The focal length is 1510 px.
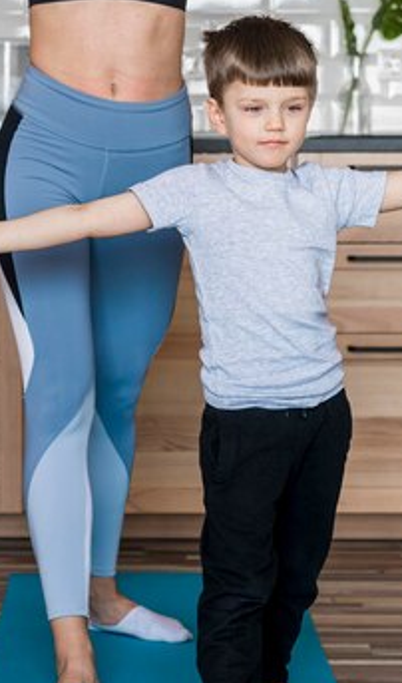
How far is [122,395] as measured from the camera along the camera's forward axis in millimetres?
2515

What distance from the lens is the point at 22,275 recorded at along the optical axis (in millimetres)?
2323

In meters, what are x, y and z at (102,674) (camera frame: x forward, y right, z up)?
(2.48, -0.16, -0.54)

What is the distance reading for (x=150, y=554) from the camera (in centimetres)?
335

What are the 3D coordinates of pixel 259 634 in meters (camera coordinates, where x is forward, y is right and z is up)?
(2.02, 0.08, -0.38)

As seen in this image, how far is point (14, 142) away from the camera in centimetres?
231

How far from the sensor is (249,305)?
1.99 meters

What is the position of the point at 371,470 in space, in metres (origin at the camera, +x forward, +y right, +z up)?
(3.37, 0.38, -0.29)

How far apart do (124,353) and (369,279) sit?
3.29 feet

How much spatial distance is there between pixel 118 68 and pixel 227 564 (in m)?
0.78

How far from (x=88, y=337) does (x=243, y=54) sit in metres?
0.57

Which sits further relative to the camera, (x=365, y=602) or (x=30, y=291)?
(x=365, y=602)

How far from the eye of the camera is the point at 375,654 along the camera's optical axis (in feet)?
8.57

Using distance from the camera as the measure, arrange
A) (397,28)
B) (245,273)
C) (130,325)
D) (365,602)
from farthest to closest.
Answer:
(397,28), (365,602), (130,325), (245,273)

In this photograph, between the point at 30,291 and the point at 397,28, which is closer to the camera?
the point at 30,291

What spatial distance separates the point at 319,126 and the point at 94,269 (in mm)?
1609

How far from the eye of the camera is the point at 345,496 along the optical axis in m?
3.37

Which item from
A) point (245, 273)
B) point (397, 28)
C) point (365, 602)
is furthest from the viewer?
point (397, 28)

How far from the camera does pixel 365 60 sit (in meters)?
3.86

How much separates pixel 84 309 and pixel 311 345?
468 millimetres

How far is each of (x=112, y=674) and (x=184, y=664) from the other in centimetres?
13

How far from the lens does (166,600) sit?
2.91 metres

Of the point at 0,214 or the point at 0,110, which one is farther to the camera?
the point at 0,110
